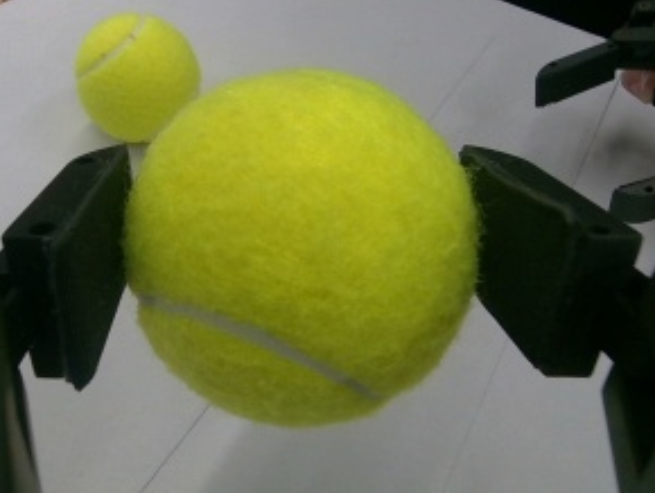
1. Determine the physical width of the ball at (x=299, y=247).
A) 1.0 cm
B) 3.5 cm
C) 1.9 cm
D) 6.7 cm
D) 6.7 cm
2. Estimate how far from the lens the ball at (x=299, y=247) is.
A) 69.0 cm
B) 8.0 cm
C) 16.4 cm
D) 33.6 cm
B) 8.0 cm
